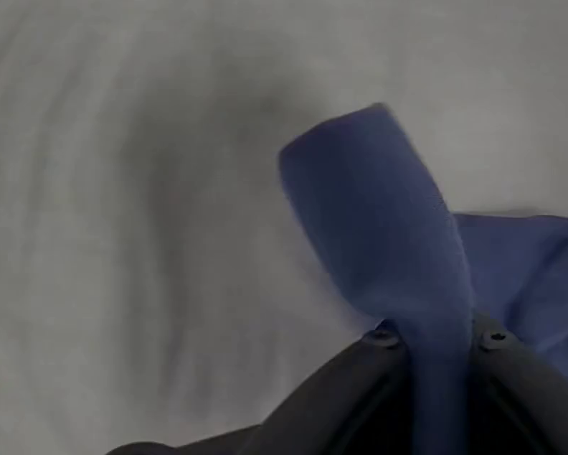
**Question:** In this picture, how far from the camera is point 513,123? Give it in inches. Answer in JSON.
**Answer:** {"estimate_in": 11.6}

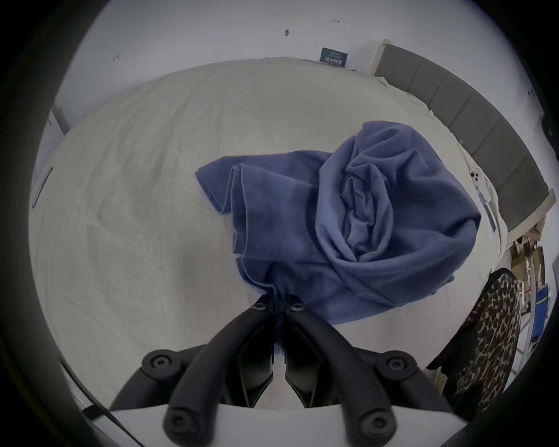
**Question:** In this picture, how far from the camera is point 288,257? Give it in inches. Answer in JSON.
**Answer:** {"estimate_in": 4.6}

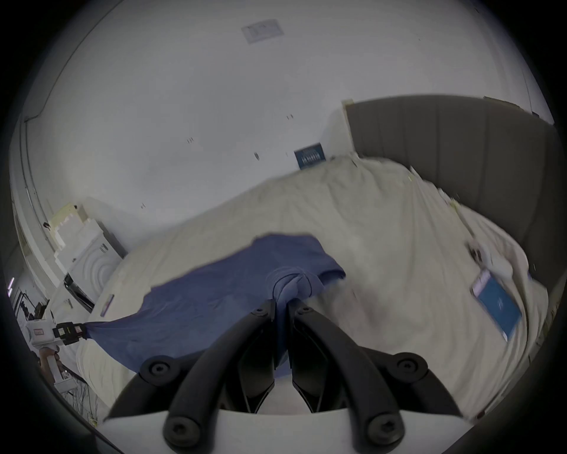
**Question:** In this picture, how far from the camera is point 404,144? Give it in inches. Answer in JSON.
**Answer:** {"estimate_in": 17.4}

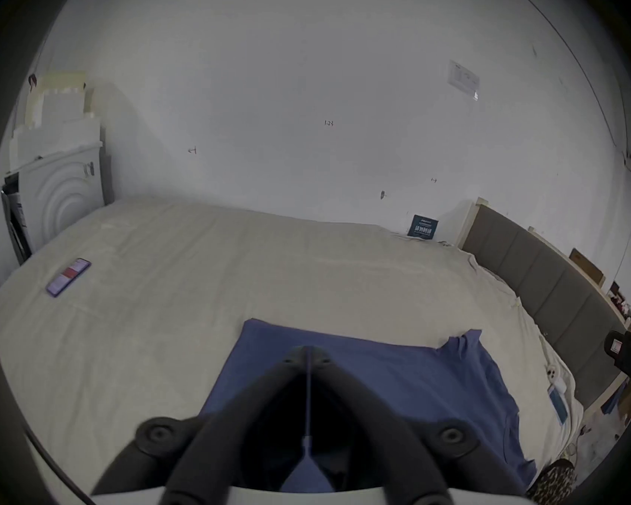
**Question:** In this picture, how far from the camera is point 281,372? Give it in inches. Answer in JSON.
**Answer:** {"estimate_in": 3.3}

